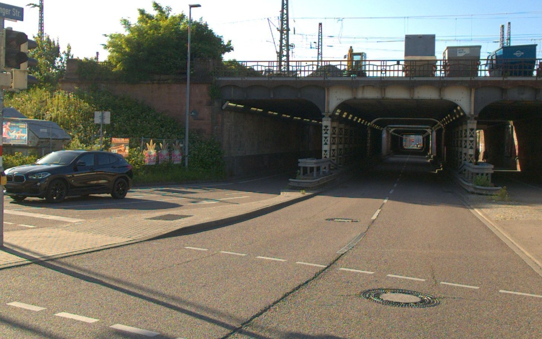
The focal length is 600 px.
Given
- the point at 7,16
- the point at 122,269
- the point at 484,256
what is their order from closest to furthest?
the point at 122,269
the point at 7,16
the point at 484,256

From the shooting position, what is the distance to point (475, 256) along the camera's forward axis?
992 centimetres

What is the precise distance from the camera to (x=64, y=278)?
717cm

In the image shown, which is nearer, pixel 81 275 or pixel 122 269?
pixel 81 275

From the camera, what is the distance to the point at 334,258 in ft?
30.5

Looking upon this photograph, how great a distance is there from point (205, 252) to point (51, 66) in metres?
52.7

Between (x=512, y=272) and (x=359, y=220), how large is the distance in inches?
252

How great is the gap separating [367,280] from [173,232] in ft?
15.2

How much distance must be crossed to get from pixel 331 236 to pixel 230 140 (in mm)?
25365

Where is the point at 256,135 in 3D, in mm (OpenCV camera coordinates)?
(-1044, -2295, 42631)

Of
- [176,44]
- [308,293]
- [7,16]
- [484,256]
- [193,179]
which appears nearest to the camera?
[308,293]

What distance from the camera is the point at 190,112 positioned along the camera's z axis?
3516cm

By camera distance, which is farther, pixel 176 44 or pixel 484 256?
pixel 176 44

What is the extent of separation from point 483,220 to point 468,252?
5.94 meters

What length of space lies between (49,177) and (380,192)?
581 inches

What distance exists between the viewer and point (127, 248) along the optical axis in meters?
9.65

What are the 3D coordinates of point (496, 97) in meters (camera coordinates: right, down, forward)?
(11.98, -3.64, 32.00)

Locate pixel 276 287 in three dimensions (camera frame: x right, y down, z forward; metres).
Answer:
(0.06, 1.32, 7.07)

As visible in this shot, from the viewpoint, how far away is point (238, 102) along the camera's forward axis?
37165mm

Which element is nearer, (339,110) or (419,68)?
(419,68)

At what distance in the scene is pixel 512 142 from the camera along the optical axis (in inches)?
2271

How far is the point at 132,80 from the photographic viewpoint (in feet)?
117

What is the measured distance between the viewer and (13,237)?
33.4 ft
